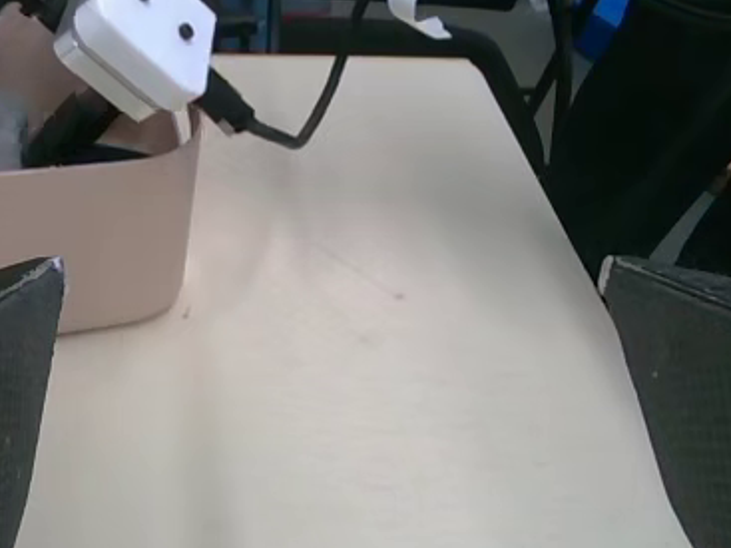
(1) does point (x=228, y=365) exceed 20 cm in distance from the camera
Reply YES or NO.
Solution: YES.
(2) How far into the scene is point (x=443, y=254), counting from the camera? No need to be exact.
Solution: 42 cm.
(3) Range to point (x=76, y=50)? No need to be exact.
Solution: 22 cm.
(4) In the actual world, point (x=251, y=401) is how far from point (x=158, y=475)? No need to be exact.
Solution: 5 cm.
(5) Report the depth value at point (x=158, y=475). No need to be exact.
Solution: 31 cm.
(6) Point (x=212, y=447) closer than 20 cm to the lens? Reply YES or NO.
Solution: NO.
